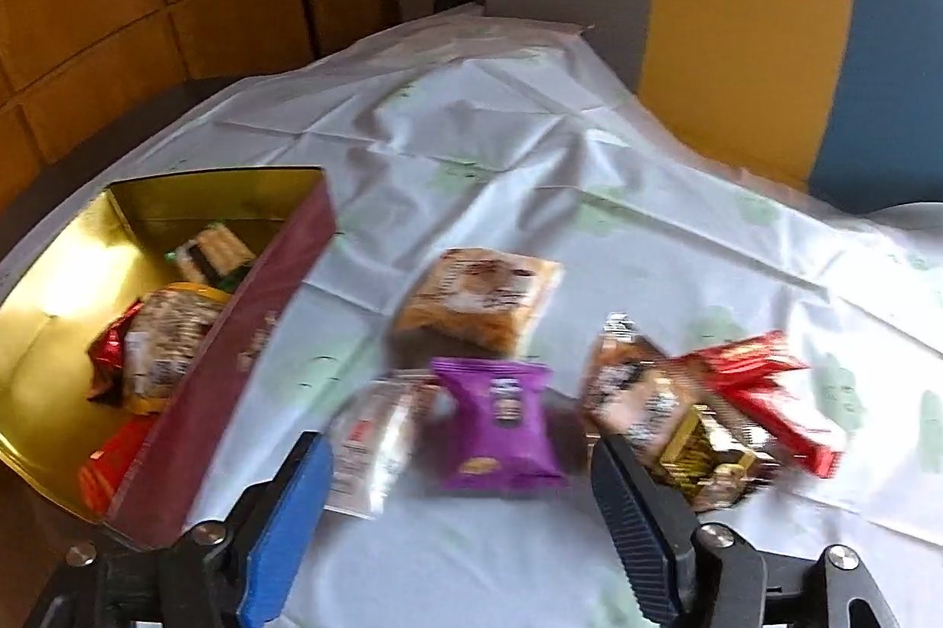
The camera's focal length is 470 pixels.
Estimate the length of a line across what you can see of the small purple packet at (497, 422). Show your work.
Actual size ≈ 6.2 cm
Endpoints: (490, 359), (505, 490)
Size in pixels = √((505 − 490)² + (490 − 359)²) = 132 px
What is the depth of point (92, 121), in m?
0.687
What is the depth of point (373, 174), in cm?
38.4
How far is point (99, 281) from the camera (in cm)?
34.2
